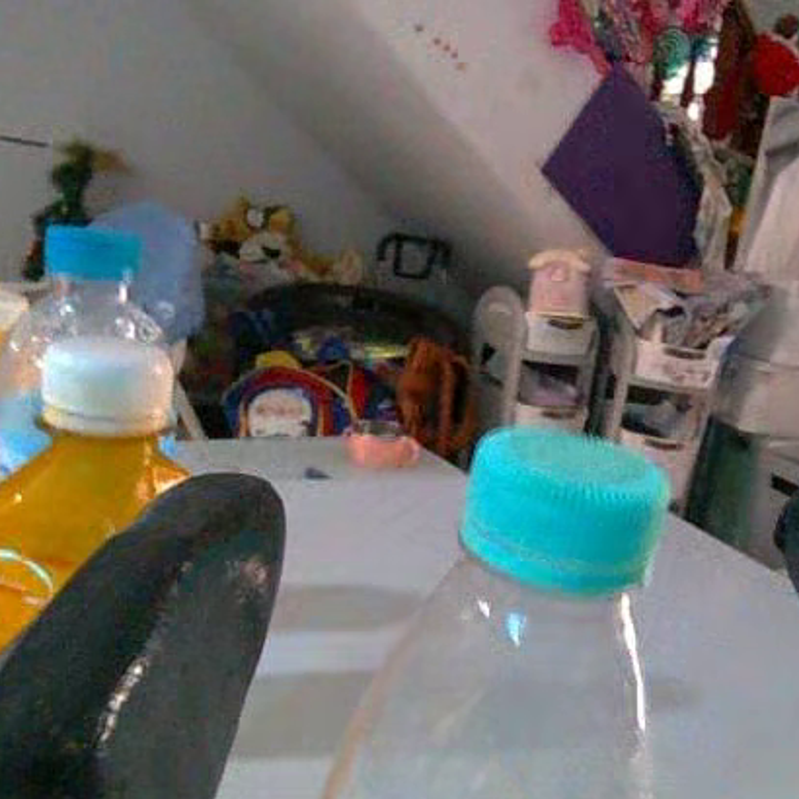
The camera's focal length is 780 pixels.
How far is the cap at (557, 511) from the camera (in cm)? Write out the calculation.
Real size ≈ 2.6 cm
Endpoints: (469, 496), (661, 529)
Size in the image = √((661 - 469)² + (529 - 496)²) = 195 px
Distance from the camera = focal length · real size / size in the image = 780 · 2.6 / 195 = 10.4 cm
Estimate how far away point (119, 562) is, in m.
0.070
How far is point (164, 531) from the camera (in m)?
0.075
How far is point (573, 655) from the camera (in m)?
0.110
